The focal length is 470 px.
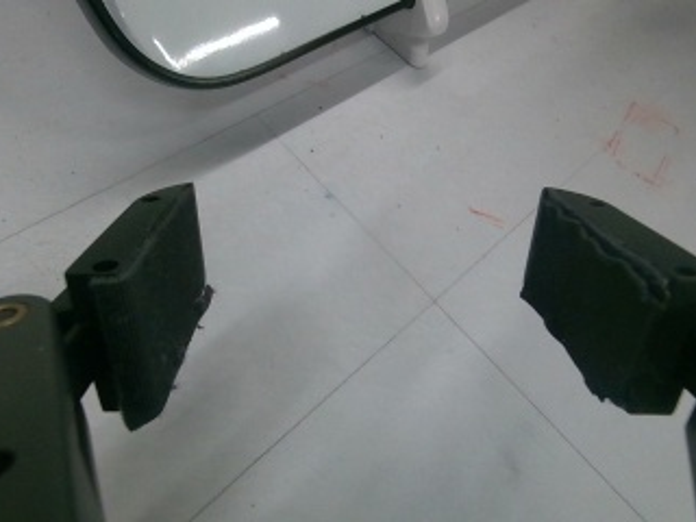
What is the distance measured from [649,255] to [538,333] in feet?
0.27

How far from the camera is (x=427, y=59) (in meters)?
0.21

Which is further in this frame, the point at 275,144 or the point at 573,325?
the point at 275,144

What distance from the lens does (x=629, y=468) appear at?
0.455 ft

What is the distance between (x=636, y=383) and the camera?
7.9 centimetres

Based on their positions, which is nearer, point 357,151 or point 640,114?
point 357,151

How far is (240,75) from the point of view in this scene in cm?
14.4

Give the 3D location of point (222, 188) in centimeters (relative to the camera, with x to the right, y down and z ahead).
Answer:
(-4.1, -2.4, 15.6)

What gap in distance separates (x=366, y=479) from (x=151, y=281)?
79 mm

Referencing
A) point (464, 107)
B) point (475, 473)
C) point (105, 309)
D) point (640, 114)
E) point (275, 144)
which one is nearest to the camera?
point (105, 309)

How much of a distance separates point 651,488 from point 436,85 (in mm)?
161

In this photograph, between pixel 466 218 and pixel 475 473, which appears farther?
pixel 466 218

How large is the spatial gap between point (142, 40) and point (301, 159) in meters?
0.06

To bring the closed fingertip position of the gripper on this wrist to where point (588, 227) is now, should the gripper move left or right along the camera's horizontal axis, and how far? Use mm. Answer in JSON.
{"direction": "right", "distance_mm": 41}

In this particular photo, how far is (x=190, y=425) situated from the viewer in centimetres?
12.0

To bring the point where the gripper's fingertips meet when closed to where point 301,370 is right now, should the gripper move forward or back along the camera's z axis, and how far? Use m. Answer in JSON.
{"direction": "forward", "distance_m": 0.025}

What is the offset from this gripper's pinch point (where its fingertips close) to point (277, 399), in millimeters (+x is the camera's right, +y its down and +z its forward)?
(-21, 42, 20)

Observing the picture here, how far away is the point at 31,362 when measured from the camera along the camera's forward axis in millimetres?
60

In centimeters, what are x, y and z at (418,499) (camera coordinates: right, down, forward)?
(1.8, 6.2, 12.3)

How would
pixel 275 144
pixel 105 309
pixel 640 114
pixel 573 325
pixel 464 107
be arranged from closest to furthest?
pixel 105 309 < pixel 573 325 < pixel 275 144 < pixel 464 107 < pixel 640 114

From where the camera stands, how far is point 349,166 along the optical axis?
0.560ft

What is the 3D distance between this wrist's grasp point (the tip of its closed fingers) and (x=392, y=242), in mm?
53

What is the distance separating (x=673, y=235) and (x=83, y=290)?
205 mm

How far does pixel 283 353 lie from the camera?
0.13 metres

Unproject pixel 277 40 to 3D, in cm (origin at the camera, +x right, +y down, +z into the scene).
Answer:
(-2.2, -7.0, 14.8)

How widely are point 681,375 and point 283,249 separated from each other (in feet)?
0.35

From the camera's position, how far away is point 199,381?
0.411ft
